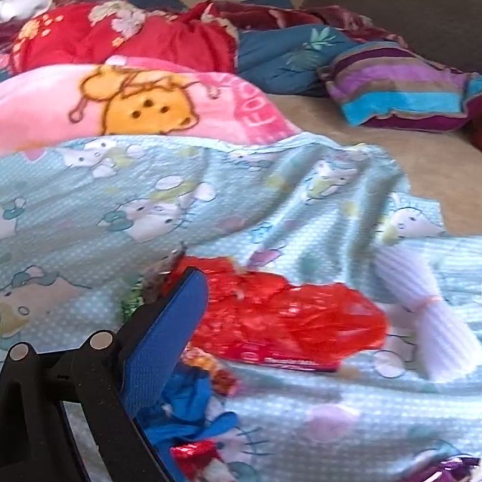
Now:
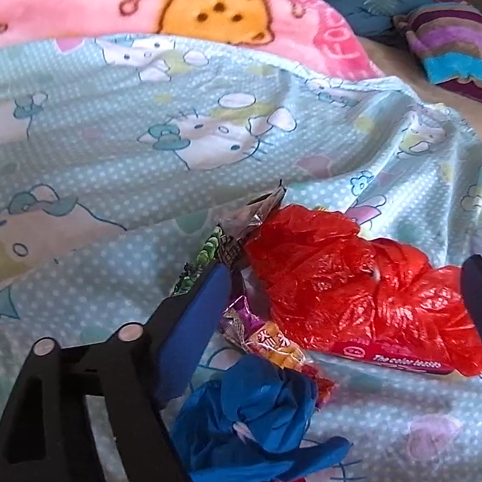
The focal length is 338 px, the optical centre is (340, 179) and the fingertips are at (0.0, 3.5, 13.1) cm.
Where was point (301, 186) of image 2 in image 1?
[212, 243]
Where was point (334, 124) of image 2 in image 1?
[249, 187]
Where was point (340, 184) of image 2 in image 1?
[242, 236]
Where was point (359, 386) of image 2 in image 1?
[265, 385]
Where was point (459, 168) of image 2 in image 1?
[367, 201]
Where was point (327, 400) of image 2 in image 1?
[234, 392]
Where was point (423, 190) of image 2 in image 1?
[325, 228]
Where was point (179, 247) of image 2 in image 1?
[126, 296]
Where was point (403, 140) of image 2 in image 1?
[311, 188]
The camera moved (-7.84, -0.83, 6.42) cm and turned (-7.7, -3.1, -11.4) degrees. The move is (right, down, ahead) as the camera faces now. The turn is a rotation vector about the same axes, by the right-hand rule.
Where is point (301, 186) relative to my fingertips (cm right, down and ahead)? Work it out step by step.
Same point in image 1: (212, 243)
Lens distortion: too large to triangulate
Estimated depth ≈ 22.7 cm
Right of the camera = (x − centre x) × depth ÷ focal length = (301 − 340) × 22.7 ÷ 338 = -2.6 cm
Down from the camera = (y − centre y) × depth ÷ focal length = (186 − 179) × 22.7 ÷ 338 = 0.5 cm
From the fingertips = (right, down, depth) − fingertips = (-2.6, 0.5, 22.7) − (0.0, 3.5, 13.1) = (-2.6, -3.0, 9.6) cm
Would the fingertips close on that exact spot? no
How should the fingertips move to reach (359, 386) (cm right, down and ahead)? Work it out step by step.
Same point in image 1: (265, 385)
Lens distortion: too large to triangulate
Estimated depth ≈ 15.5 cm
Right of the camera ≈ 1.0 cm
Down from the camera ≈ 11.1 cm
From the fingertips = (right, down, depth) − fingertips = (1.0, 11.1, 15.5) − (0.0, 3.5, 13.1) = (1.0, 7.6, 2.4) cm
Would the fingertips close on that exact spot? no
